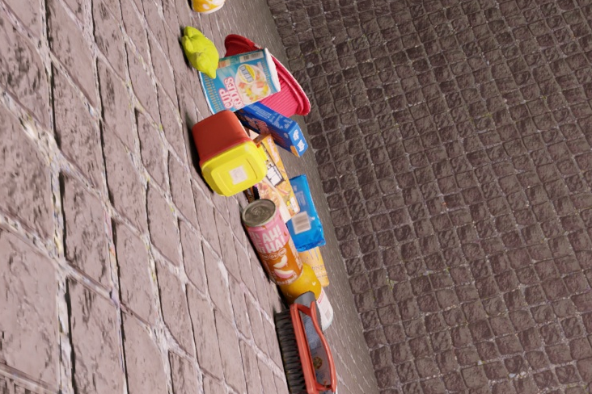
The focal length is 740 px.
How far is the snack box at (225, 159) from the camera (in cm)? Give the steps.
Edges: (204, 118), (248, 188)
True span ≈ 10.5 cm
Span in the image = √((248 − 204)² + (188 − 118)²) = 83 px
Depth = focal length × true span ÷ span in the image = 740 × 10.5 ÷ 83 = 93.6 cm
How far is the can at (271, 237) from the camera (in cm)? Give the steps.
Edges: (253, 200), (291, 282)
True span ≈ 13.9 cm
Span in the image = √((291 − 253)² + (282 − 200)²) = 90 px
Depth = focal length × true span ÷ span in the image = 740 × 13.9 ÷ 90 = 114.3 cm
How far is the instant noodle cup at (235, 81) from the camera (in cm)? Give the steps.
Edges: (204, 94), (276, 67)
True span ≈ 11.9 cm
Span in the image = √((276 − 204)² + (94 − 67)²) = 77 px
Depth = focal length × true span ÷ span in the image = 740 × 11.9 ÷ 77 = 114.4 cm
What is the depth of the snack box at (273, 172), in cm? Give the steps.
Edges: (257, 136), (287, 220)
True span ≈ 14.7 cm
Span in the image = √((287 − 257)² + (220 − 136)²) = 89 px
Depth = focal length × true span ÷ span in the image = 740 × 14.7 ÷ 89 = 122.2 cm
